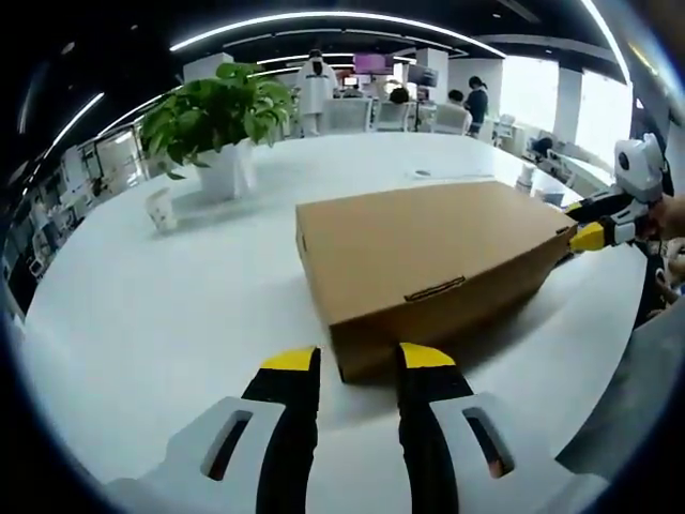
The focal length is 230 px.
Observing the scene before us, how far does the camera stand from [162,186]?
25.10 inches

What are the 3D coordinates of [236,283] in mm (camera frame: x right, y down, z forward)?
(-151, 46, 265)

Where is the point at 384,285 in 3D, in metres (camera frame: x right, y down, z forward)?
(0.018, 0.021, 0.126)

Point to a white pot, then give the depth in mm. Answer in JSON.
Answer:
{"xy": [223, 174], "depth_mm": 421}

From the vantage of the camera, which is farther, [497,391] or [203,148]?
[203,148]

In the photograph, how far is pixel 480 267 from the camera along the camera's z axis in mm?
134

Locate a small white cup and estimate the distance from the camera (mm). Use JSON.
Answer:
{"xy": [161, 208], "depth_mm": 339}

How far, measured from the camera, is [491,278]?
0.139 metres

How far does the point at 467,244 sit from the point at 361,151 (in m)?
0.646

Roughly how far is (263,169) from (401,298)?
62.9 centimetres

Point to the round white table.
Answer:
[161,322]

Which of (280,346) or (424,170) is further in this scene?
(424,170)

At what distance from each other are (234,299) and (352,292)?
7.49 inches

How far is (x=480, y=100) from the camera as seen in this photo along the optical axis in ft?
8.396

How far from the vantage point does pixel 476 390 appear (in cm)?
15.3

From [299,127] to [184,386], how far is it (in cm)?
307.5

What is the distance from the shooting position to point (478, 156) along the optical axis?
73.4 cm

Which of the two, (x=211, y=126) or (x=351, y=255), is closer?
(x=351, y=255)

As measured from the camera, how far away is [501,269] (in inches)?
5.45

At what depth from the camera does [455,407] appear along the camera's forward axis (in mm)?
52
